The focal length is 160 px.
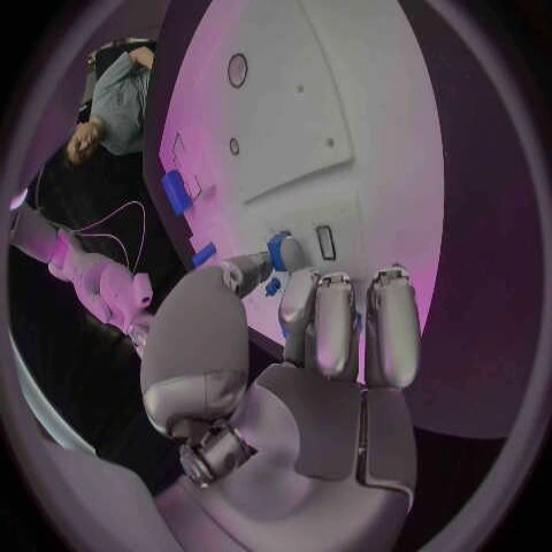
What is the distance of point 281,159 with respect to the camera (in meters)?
0.10

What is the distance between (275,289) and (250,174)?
108 mm

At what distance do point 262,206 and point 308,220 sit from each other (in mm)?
50

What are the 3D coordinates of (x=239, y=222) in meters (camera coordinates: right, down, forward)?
(-0.044, -0.049, 0.172)

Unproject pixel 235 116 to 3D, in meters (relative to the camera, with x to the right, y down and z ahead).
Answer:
(-0.034, -0.102, 0.097)

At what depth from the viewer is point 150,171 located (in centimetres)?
32.2

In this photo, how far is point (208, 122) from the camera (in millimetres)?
115

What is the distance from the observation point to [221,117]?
0.343 feet

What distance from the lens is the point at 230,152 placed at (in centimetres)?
12.0

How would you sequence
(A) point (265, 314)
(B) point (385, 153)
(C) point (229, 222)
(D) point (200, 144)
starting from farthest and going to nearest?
(A) point (265, 314)
(C) point (229, 222)
(D) point (200, 144)
(B) point (385, 153)

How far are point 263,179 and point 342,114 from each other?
0.07m

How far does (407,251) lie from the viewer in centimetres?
7.9

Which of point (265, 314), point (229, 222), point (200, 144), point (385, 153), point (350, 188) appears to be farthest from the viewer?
point (265, 314)

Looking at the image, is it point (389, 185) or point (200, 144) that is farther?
point (200, 144)

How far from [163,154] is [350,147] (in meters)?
0.32

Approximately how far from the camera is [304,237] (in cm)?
12.1

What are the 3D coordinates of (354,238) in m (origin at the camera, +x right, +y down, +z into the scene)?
(0.051, -0.020, 0.095)

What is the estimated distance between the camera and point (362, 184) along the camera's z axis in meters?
0.08

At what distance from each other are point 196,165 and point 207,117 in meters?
0.05

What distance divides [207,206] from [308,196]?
0.16 metres

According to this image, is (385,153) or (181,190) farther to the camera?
(181,190)

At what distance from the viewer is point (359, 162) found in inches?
2.92

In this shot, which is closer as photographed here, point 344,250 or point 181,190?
point 344,250
